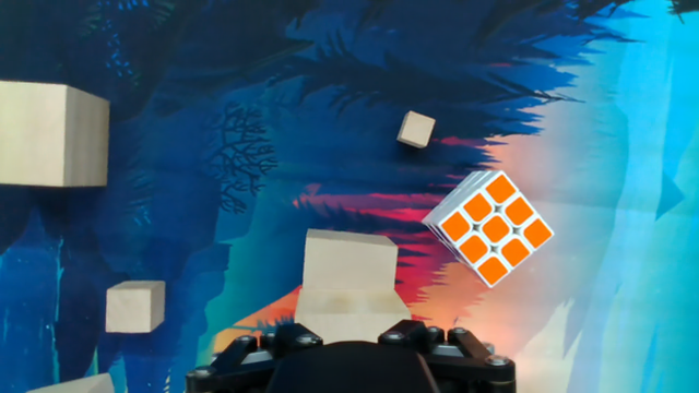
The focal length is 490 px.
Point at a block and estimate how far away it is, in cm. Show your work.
Location: (55, 118)
Endpoints: (54, 84), (54, 186)
Size in pixels = 186 - 84 = 102 px
Real size ≈ 6.1 cm
Distance = focal length * real size / size in pixels = 490 * 6.1 / 102 = 29.3 cm
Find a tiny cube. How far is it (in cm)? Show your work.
Location: (418, 124)
Endpoints: (411, 145), (421, 114)
Size in pixels = sqrt((421 - 411)^2 + (145 - 114)^2) = 33 px
Real size ≈ 2.3 cm
Distance = focal length * real size / size in pixels = 490 * 2.3 / 33 = 34.2 cm
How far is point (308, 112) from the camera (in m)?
0.363
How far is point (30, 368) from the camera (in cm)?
36.0
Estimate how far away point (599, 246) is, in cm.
38.0
